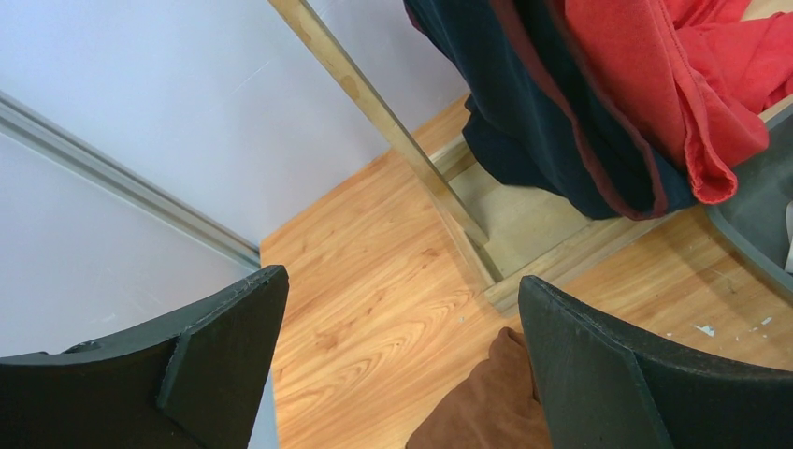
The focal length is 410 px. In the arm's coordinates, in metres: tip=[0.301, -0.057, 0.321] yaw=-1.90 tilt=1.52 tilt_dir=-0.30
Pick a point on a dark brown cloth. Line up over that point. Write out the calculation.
Dark brown cloth: pixel (488, 416)
Going straight down, the gripper lands at: (580, 427)
Gap right in the picture ~ -0.064 m
Gap up in the picture ~ 0.004 m
Picture right, in the arm's axes = (cos(yaw), sin(yaw)) = (cos(-1.90), sin(-1.90)) = (-0.323, -0.946)
Picture up, in the arm's axes = (-sin(yaw), cos(yaw)) = (0.946, -0.323)
Move = gap right * picture right + gap up * picture up = -0.064 * (-0.323, -0.946) + 0.004 * (0.946, -0.323) = (0.024, 0.059) m
New position = tip + move = (0.301, -0.057) + (0.024, 0.059) = (0.325, 0.002) m
Distance to move = sqrt(0.024**2 + 0.059**2) = 0.064 m
Lined up before the move (within 0.02 m)? 0.064 >= 0.02, so no
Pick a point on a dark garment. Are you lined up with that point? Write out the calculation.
Dark garment: pixel (552, 137)
Going straight down, the gripper lands at: (580, 427)
Gap right in the picture ~ 0.057 m (measured in the arm's xy plane; from this camera angle, the point appears left of the landing spot)
Gap up in the picture ~ 0.152 m
Picture right, in the arm's axes = (cos(yaw), sin(yaw)) = (cos(-1.90), sin(-1.90)) = (-0.323, -0.946)
Picture up, in the arm's axes = (-sin(yaw), cos(yaw)) = (0.946, -0.323)
Move = gap right * picture right + gap up * picture up = 0.057 * (-0.323, -0.946) + 0.152 * (0.946, -0.323) = (0.125, -0.103) m
New position = tip + move = (0.301, -0.057) + (0.125, -0.103) = (0.426, -0.160) m
Distance to move = sqrt(0.125**2 + (-0.103)**2) = 0.162 m
Lined up (within 0.02 m)? 0.162 >= 0.02, so no
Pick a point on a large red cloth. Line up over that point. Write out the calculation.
Large red cloth: pixel (651, 42)
Going straight down, the gripper lands at: (580, 427)
Gap right in the picture ~ 0.117 m
Gap up in the picture ~ 0.118 m
Picture right, in the arm's axes = (cos(yaw), sin(yaw)) = (cos(-1.90), sin(-1.90)) = (-0.323, -0.946)
Picture up, in the arm's axes = (-sin(yaw), cos(yaw)) = (0.946, -0.323)
Move = gap right * picture right + gap up * picture up = 0.117 * (-0.323, -0.946) + 0.118 * (0.946, -0.323) = (0.074, -0.149) m
New position = tip + move = (0.301, -0.057) + (0.074, -0.149) = (0.375, -0.206) m
Distance to move = sqrt(0.074**2 + (-0.149)**2) = 0.166 m
Lined up before the move (within 0.02 m)? 0.166 >= 0.02, so no
